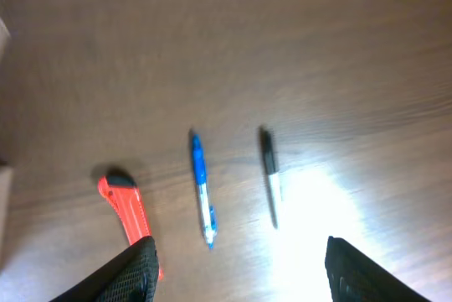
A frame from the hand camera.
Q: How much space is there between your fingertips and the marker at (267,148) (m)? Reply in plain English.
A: Straight-line range from the fingertips to the marker at (267,148): 0.230 meters.
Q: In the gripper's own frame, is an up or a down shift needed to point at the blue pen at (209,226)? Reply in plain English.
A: In the tool frame, the vertical direction toward the blue pen at (209,226) is down.
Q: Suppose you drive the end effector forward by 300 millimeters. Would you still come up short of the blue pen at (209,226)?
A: No.
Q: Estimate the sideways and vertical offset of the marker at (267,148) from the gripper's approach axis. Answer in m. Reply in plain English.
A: The sideways and vertical offset from the gripper's axis to the marker at (267,148) is 0.026 meters right and 0.059 meters down.
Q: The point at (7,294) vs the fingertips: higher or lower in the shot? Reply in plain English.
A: In the shot, the point at (7,294) appears lower than the fingertips.
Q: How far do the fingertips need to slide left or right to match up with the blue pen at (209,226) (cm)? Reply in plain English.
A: Seen from the wrist camera, the blue pen at (209,226) is offset from the fingertips by 4.2 centimeters left.
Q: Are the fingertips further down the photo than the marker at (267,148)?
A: Yes.
